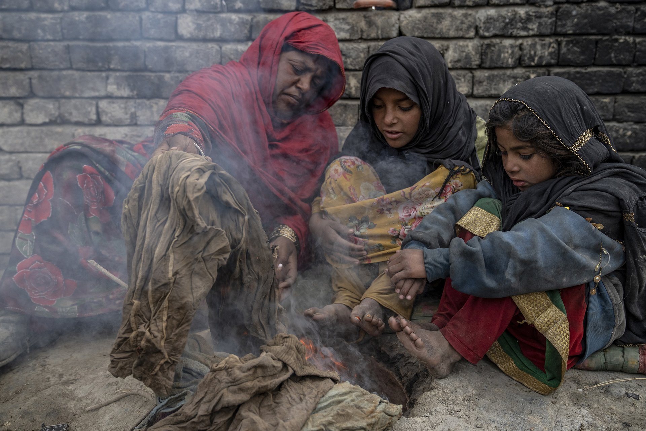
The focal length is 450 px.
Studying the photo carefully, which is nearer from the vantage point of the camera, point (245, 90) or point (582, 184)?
point (582, 184)

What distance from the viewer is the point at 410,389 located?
2365 mm

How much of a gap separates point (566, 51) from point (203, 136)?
11.0ft

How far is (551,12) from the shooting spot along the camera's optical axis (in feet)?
13.0

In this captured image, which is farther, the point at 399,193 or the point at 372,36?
the point at 372,36

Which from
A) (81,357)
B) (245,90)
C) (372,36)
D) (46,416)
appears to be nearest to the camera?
(46,416)

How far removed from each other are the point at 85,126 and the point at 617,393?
4.86m

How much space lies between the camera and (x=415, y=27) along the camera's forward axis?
4.15 meters

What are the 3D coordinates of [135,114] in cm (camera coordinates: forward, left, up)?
(448, 189, 101)

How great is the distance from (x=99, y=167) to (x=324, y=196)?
58.1 inches

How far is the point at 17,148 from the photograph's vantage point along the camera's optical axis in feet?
14.9

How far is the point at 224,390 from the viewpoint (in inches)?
63.1

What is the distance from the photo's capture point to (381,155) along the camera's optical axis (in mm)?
3121

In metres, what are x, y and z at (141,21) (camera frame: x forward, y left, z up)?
(4.23, 1.72, 1.85)

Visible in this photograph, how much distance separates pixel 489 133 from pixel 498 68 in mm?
2031

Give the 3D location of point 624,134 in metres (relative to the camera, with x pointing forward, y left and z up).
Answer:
(4.23, -2.87, 0.77)

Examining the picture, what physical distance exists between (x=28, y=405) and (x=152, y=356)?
1109mm

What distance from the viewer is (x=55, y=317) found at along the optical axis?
273 centimetres

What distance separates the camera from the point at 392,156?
120 inches

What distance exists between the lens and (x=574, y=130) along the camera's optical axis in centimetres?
218

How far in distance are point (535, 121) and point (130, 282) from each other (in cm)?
198

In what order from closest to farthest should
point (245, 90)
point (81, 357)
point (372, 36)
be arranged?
point (81, 357) < point (245, 90) < point (372, 36)
